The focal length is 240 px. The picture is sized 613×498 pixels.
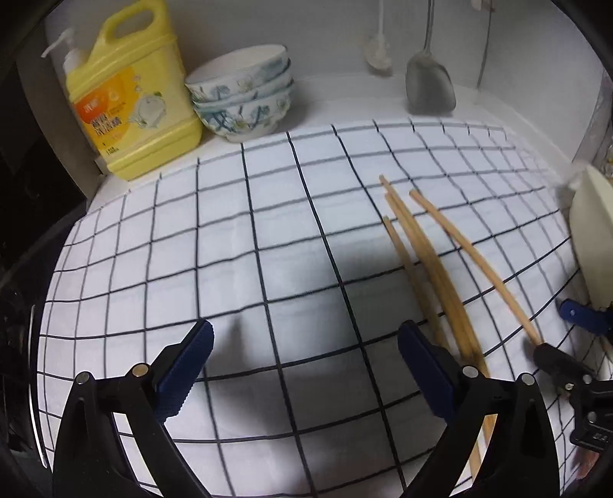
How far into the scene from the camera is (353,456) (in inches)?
3.46

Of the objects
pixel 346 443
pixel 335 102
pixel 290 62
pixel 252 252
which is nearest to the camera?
pixel 346 443

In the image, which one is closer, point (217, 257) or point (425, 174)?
point (217, 257)

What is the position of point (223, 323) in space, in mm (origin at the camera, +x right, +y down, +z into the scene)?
(-50, 41, 133)

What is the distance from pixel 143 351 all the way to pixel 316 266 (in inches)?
5.30

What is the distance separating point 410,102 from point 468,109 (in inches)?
7.70

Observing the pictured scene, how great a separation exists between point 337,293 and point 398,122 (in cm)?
20.8

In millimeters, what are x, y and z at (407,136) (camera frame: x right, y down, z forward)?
(109, -129, 213)

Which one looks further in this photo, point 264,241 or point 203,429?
point 264,241

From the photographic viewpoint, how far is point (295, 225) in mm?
169

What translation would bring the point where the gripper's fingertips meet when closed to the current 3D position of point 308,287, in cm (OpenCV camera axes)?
(0.2, -1.6, 1.2)

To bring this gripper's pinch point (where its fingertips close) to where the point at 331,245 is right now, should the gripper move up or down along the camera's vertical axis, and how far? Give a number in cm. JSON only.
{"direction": "up", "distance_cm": 4.2}

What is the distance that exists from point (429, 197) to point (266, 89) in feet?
0.592

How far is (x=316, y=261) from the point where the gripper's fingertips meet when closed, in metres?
0.039

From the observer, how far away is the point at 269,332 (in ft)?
0.423

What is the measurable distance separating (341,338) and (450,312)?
71 millimetres

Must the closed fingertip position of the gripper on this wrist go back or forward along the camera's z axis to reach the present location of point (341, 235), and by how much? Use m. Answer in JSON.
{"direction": "forward", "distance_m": 0.031}

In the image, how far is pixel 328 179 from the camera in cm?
19.2

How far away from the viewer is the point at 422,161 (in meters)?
0.201

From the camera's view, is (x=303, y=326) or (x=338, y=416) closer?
(x=338, y=416)

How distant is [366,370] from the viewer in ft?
0.374

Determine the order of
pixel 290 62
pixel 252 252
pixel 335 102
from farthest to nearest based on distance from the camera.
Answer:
pixel 335 102
pixel 290 62
pixel 252 252

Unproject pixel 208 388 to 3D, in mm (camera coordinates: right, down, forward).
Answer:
(-57, 77, 112)

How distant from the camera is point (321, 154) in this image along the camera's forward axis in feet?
0.665

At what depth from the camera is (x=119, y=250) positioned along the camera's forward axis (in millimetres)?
169

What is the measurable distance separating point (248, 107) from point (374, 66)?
229 millimetres

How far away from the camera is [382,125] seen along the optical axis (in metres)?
0.216
